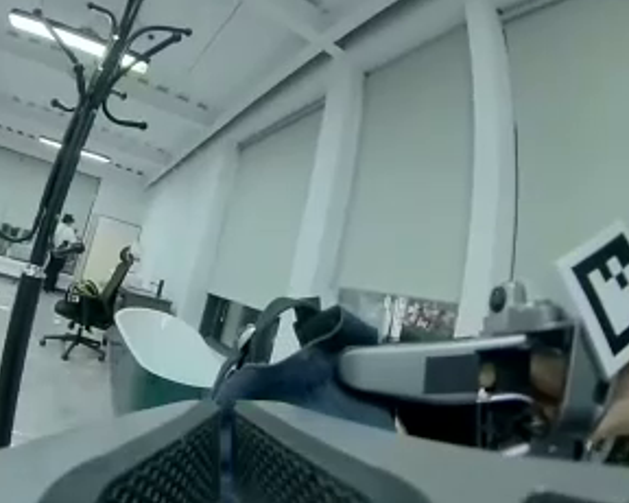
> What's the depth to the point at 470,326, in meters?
Its depth is about 1.129 meters.
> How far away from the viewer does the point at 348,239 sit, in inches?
74.6 inches or so.
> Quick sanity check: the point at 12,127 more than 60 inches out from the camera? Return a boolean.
true
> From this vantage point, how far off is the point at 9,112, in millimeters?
Approximately 3277 millimeters.
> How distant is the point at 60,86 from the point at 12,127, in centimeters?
It's about 164.1 centimeters.
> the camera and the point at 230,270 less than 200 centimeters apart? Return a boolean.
false
